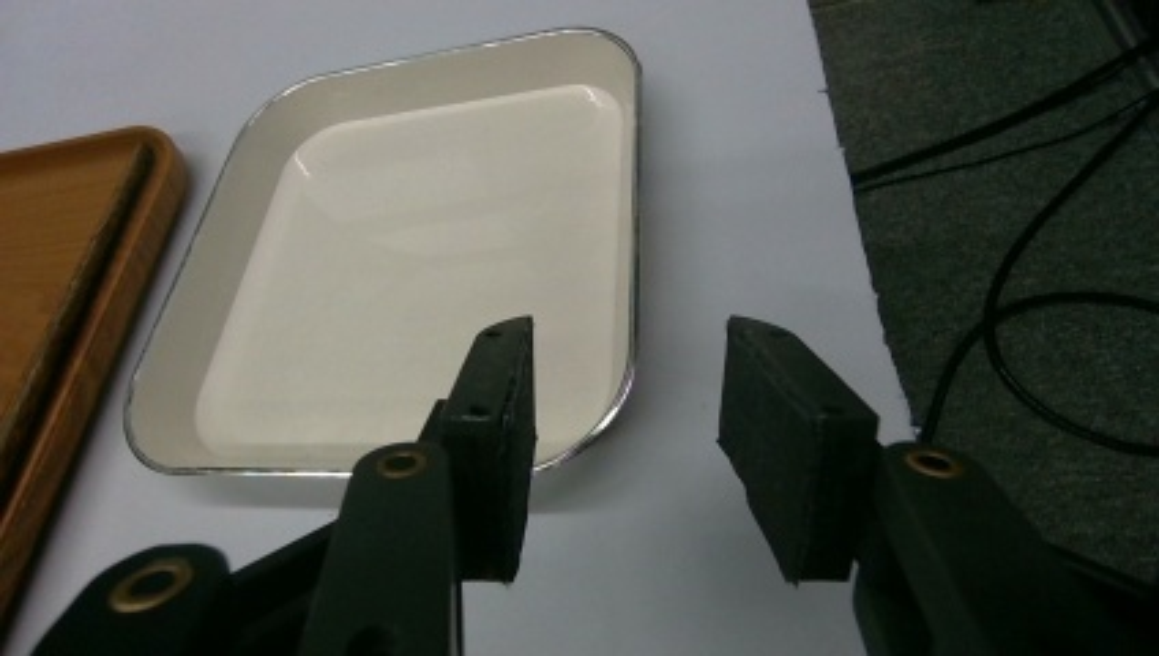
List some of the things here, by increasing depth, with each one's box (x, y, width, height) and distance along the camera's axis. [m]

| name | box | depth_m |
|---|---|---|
| white metal tray | [126, 30, 514, 443] | 0.200 |
| brown wooden tray | [0, 128, 186, 498] | 0.242 |

